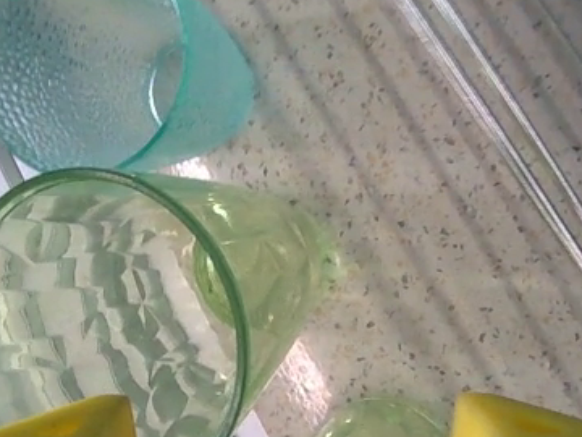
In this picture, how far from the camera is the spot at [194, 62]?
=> 18.9 centimeters or so.
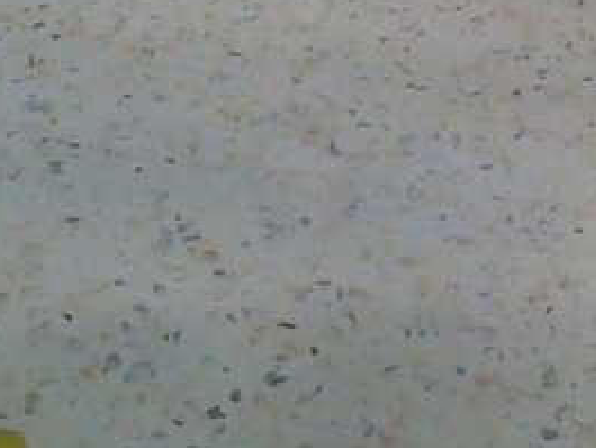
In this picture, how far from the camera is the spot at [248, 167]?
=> 20.1 centimeters or so.
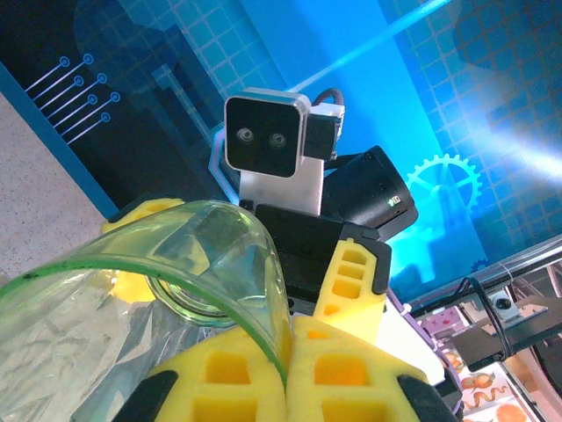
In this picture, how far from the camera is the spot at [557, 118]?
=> 59.9 centimeters or so.
